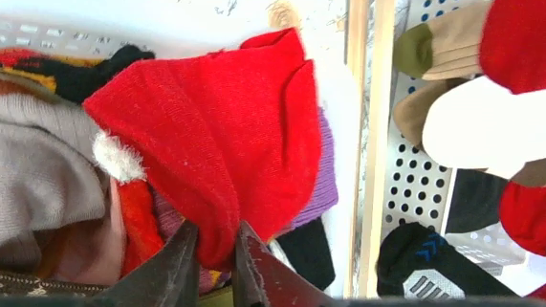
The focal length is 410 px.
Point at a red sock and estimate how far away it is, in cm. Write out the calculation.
Pixel: (212, 113)
Endpoints: (181, 59), (297, 213)
Span in pixels = sqrt((297 - 181)^2 + (213 - 59)^2) = 193 px
True span: about 7.6 cm
Depth = focal length * true span / span in pixels = 410 * 7.6 / 193 = 16.1 cm
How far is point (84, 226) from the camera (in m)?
0.197
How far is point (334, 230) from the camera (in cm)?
26.4
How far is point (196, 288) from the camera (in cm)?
13.1
